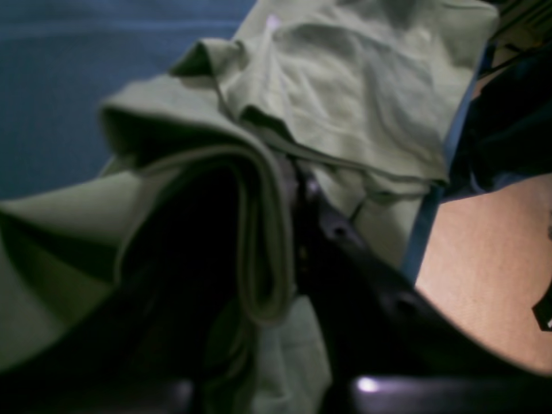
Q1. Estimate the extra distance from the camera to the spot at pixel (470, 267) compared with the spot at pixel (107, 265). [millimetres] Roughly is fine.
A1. 1147 mm more distance.

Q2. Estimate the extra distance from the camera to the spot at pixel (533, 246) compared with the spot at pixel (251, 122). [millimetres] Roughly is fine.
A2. 1294 mm more distance.

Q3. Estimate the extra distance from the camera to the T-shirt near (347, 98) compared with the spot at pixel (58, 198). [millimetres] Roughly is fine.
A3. 72 mm more distance.

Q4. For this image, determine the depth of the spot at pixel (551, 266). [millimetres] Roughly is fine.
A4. I'd estimate 1471 mm.

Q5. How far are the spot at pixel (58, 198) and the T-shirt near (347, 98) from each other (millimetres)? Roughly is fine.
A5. About 161 mm apart.

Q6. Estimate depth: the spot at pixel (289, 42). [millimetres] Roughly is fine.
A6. I'd estimate 181 mm.

